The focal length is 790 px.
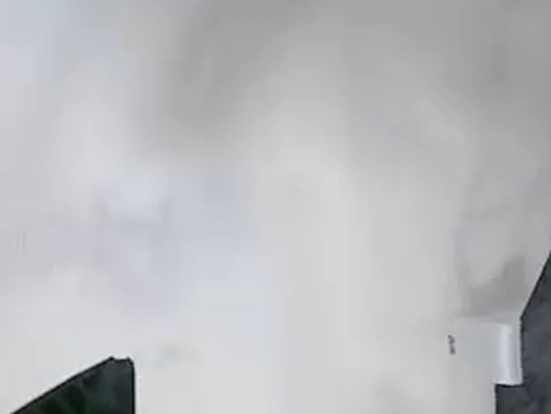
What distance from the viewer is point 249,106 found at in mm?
158

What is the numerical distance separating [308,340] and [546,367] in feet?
0.194

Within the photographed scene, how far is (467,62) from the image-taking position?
0.515 ft

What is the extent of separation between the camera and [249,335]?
6.89 inches

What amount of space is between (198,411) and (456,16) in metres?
0.100

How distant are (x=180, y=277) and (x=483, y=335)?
0.224 ft

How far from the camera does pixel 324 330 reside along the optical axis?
17.4 cm

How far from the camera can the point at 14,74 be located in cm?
15.8

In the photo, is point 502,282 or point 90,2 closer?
point 90,2

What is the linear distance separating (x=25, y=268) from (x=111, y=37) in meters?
0.053

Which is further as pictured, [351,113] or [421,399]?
[421,399]

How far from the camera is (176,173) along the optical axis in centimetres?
16.2

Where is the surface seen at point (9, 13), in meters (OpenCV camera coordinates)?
(-0.053, -0.039, 0.158)

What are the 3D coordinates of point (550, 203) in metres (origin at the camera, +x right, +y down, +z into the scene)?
(0.056, 0.000, 0.172)

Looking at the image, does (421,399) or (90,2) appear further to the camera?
(421,399)

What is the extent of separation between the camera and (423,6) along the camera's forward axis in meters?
0.154

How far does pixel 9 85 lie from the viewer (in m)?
0.158

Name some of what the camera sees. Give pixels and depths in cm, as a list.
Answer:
- white shirt [141, 152]: 16.1 cm
